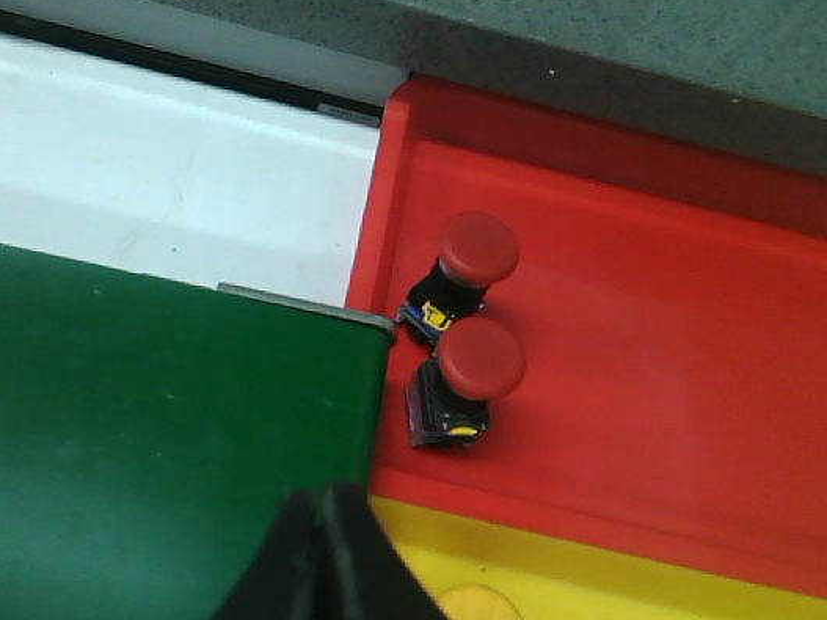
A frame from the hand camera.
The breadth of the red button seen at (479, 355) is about 3.5 cm.
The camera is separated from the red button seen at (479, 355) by 32.1 cm.
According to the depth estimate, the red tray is 40.3 cm from the camera.
